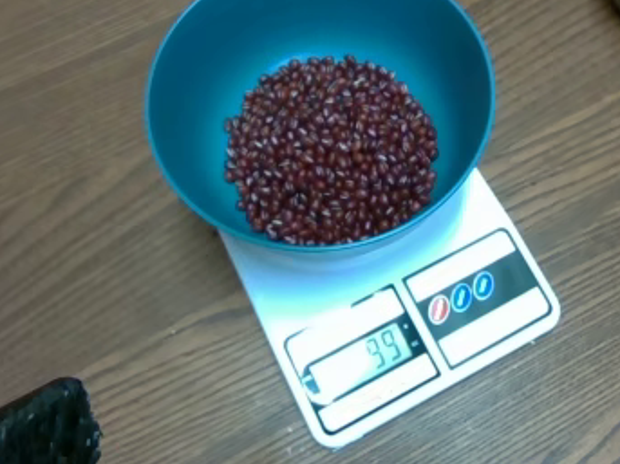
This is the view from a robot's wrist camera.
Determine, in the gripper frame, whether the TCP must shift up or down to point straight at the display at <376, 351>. down
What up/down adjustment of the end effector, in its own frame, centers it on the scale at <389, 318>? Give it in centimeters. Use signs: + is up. -12.7
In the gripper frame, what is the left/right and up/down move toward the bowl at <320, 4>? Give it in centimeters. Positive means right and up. -3.5, 2.7
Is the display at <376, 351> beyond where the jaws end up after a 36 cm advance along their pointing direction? no
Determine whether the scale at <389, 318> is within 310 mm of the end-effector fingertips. yes
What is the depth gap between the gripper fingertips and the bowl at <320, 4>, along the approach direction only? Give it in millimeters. 284
